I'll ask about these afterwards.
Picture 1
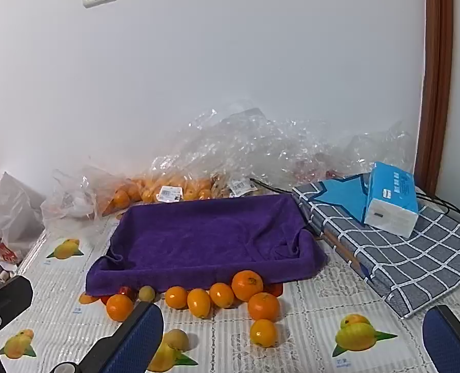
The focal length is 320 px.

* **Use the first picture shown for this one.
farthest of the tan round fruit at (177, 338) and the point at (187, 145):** the point at (187, 145)
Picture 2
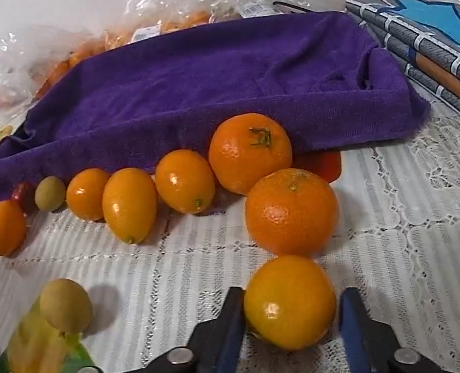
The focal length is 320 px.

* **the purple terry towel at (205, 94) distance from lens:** 0.263m
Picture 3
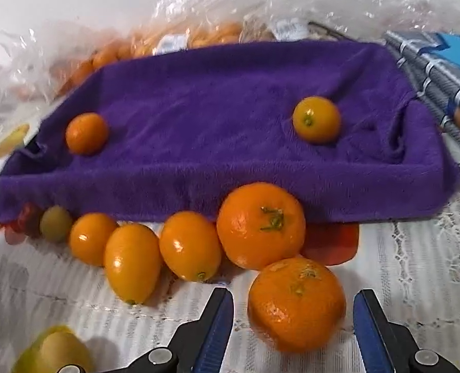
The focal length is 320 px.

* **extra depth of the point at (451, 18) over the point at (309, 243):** 0.142m
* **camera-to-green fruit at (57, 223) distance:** 0.196m
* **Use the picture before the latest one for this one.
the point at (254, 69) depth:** 0.279m
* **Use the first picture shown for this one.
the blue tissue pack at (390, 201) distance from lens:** 0.468m
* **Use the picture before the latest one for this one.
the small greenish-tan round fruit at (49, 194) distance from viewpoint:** 0.199m
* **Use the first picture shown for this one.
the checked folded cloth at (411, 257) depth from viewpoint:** 0.423m
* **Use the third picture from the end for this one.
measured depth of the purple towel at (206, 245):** 0.538m
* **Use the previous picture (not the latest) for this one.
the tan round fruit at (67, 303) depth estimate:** 0.125m
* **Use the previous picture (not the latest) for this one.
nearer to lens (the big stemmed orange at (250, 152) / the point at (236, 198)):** the big stemmed orange at (250, 152)
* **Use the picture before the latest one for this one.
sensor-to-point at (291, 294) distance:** 0.098m
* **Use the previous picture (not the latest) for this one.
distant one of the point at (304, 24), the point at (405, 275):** the point at (304, 24)
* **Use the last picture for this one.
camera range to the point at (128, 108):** 0.317m
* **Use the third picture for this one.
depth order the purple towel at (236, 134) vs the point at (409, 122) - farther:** the purple towel at (236, 134)
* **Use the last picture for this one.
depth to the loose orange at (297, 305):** 0.110m
